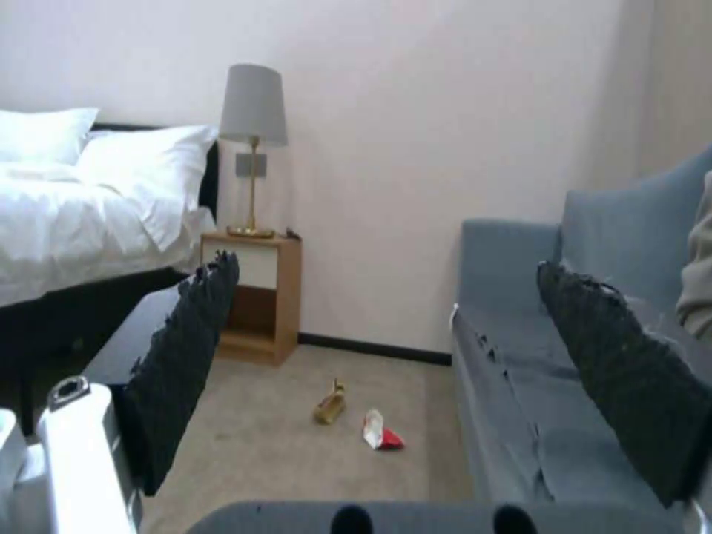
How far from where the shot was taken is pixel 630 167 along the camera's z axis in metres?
1.670

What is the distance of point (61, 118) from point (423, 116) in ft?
6.173

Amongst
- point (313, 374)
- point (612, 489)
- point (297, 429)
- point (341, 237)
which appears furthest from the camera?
point (341, 237)

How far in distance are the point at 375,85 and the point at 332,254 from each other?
0.687 meters

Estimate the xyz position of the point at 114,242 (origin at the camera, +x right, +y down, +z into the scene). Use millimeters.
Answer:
(-832, -60, 1238)

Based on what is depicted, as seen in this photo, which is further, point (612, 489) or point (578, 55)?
point (578, 55)

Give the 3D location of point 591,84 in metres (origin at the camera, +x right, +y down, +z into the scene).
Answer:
(1.088, -0.635, 1.675)

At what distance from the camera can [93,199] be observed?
3.922 feet

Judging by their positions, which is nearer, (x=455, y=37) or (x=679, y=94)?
(x=679, y=94)

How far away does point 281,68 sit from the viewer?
192.6 centimetres

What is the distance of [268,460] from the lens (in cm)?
107.2

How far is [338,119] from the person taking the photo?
1895mm

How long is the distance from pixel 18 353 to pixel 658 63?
2.447 meters

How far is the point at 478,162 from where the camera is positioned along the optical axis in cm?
178.8

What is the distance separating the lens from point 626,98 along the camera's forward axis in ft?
5.425

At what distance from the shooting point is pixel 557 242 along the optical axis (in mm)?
1588

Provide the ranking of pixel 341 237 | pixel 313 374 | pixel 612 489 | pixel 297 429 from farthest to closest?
pixel 341 237 → pixel 313 374 → pixel 297 429 → pixel 612 489

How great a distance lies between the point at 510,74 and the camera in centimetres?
173.5

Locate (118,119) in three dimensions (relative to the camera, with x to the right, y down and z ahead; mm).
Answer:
(-1399, -645, 2113)

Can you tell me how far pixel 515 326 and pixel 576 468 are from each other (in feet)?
2.459

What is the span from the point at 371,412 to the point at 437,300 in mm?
768

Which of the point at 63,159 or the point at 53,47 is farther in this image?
the point at 53,47

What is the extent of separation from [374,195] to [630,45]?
126.2cm
